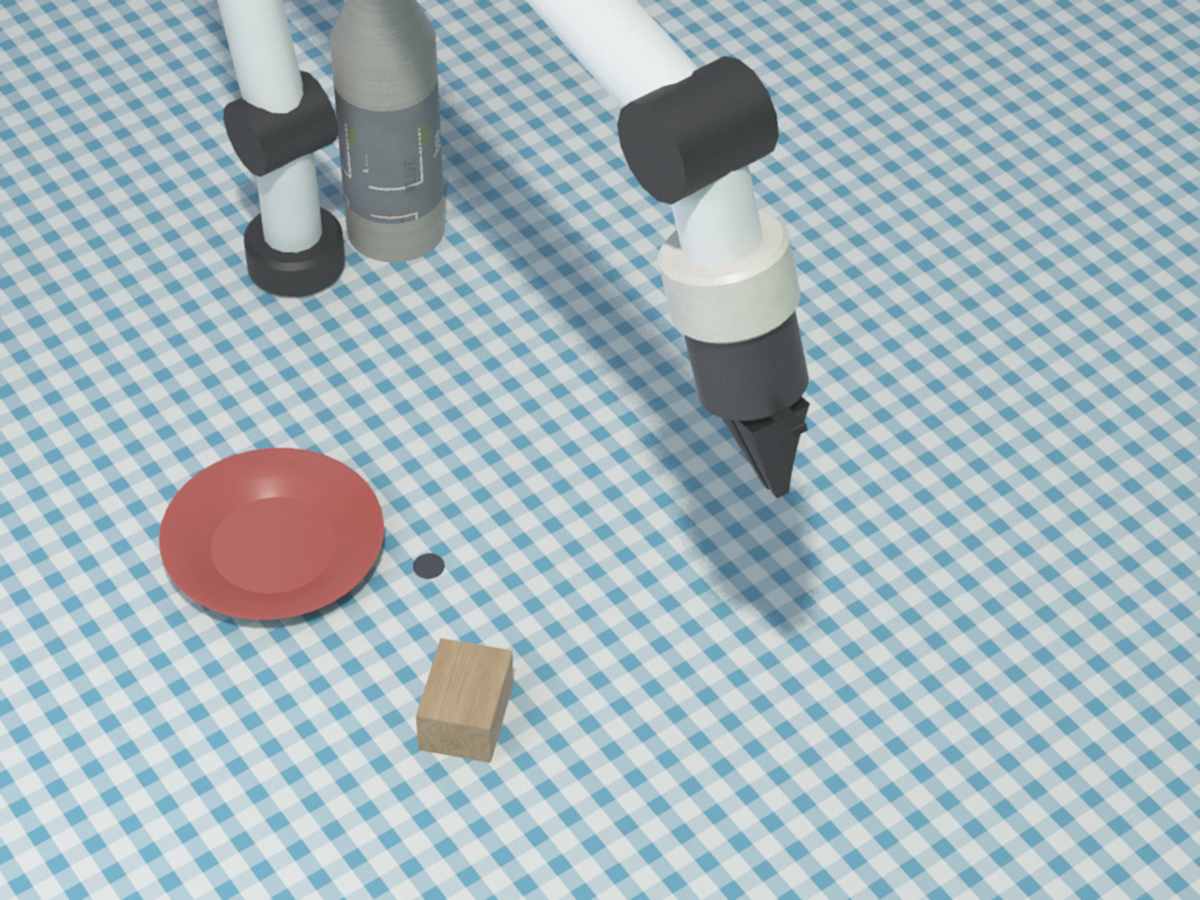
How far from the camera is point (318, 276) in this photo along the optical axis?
1854 millimetres

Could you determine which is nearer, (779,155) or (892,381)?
(892,381)

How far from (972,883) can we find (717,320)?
436 mm

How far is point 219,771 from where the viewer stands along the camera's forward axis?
1.58m

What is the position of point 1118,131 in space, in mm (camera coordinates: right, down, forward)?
(418, -257, 2004)

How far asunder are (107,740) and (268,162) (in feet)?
1.41

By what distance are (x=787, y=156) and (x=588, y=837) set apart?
658 millimetres

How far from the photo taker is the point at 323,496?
1.73 metres

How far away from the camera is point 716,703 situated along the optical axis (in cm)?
162.1

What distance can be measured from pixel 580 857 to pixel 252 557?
325mm

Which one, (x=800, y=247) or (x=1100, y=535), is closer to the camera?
(x=1100, y=535)

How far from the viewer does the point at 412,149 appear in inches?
71.46

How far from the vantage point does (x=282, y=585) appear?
1677mm

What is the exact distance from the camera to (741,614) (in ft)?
5.48

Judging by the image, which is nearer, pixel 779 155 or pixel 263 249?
pixel 263 249

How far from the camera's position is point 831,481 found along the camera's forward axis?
175.0 centimetres

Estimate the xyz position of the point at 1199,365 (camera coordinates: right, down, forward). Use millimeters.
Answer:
(442, -62, 1830)
